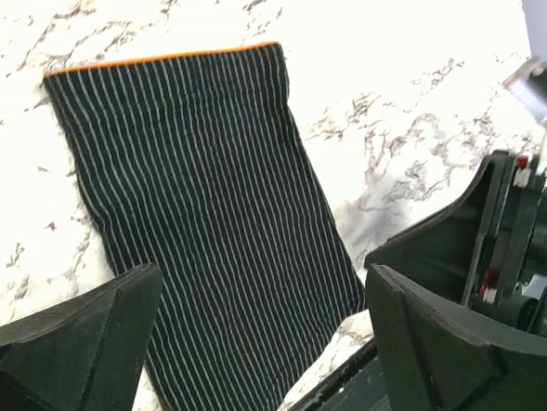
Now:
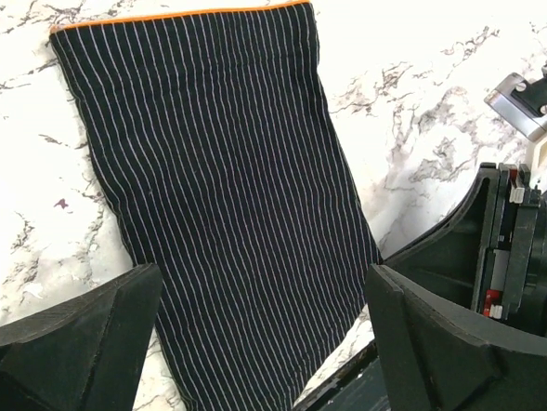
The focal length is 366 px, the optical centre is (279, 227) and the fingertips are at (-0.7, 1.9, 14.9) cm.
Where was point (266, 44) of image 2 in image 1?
[240, 80]
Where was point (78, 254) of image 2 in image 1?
[66, 273]
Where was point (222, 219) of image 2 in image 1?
[201, 239]
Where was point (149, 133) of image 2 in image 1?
[132, 161]
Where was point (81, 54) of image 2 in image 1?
[71, 93]
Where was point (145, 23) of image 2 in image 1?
[128, 66]
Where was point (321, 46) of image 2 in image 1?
[290, 81]
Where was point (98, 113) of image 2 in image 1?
[85, 145]
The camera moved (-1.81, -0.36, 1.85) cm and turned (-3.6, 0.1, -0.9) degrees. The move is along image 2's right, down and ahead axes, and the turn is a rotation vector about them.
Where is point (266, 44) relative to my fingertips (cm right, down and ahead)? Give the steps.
Match in image 1: (240, 80)
Lens distortion: small
Corrected for the turn = (240, 80) rotated by (3.6, -0.1, 0.9) degrees = (241, 52)
Shift in x = 241 - 266 = -25 px
Pixels from centre = 241 - 279 = -38 px
Depth = (focal length * move right - pixels from centre * move ahead) / shift = (366 * (-1.81) - (-38) * 1.85) / (-25) = (-662.46 - (-70.3)) / (-25) = -592.16 / (-25) = 23.7 cm
Right of the camera: about -0.8 cm
Down from the camera: about -12.0 cm
Offset = (right, down, depth) - fingertips = (-0.8, -12.0, 23.7) - (-0.7, 1.9, 14.9) = (-0.1, -13.9, 8.8) cm
Between the fingers? no
